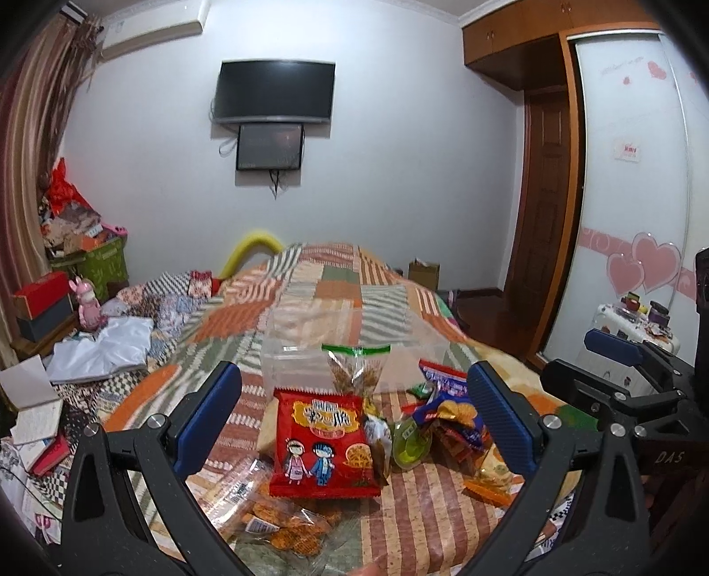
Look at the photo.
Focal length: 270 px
Of the patchwork-quilted bed at (318, 288) and the green seal strip at (356, 350), the camera is closer to the green seal strip.
For the point at (524, 422) versus the point at (258, 136), closer to the camera is the point at (524, 422).
The depth of the point at (295, 392) is 24.6 centimeters.
Out of the point at (408, 356) and the point at (357, 344), the one further from the camera is the point at (357, 344).
The camera sees the point at (259, 82) at a depth of 121.6 centimeters.
Measured from the camera, the point at (537, 365) is 127.9 centimeters away.
